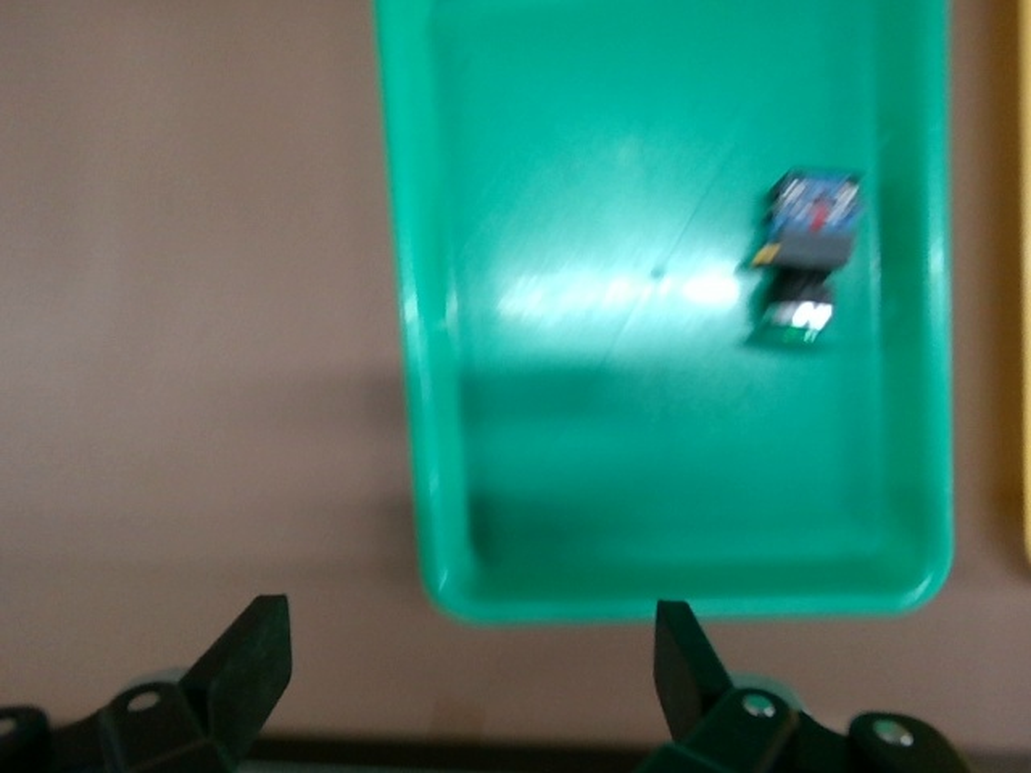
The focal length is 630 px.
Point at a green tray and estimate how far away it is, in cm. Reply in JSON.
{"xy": [621, 451], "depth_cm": 32.2}
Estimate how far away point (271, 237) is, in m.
0.331
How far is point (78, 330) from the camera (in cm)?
34.8
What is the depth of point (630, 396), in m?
0.319
